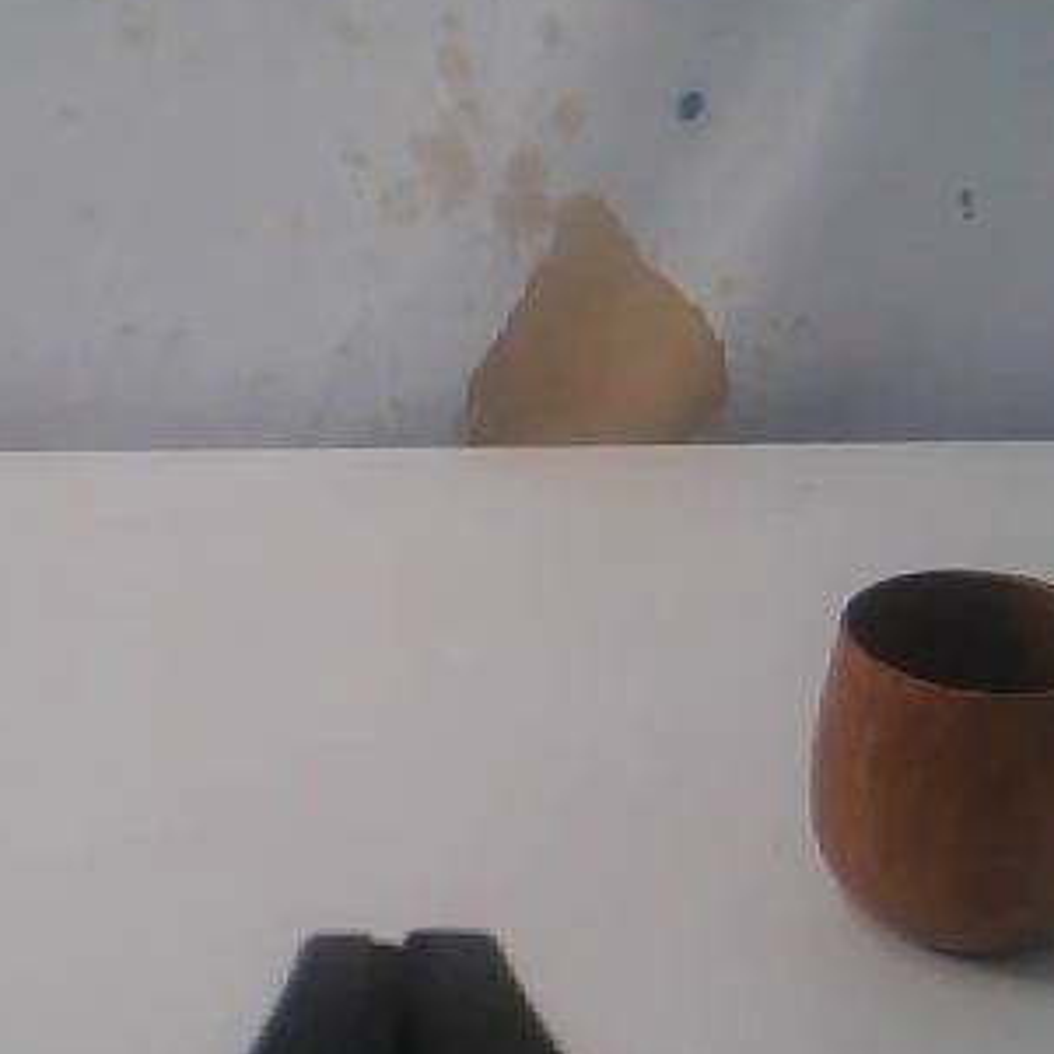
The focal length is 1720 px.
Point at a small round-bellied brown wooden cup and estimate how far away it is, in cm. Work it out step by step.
Position in the image: (978, 719)
Opposite edges: (973, 572), (973, 950)
Span in the image = 950 − 572 = 378 px
True span ≈ 9.1 cm
Distance from the camera = focal length × true span / span in the image = 1720 × 9.1 / 378 = 41.4 cm
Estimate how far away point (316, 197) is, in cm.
67.2
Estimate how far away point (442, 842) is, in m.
0.465
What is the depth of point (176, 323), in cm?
70.8
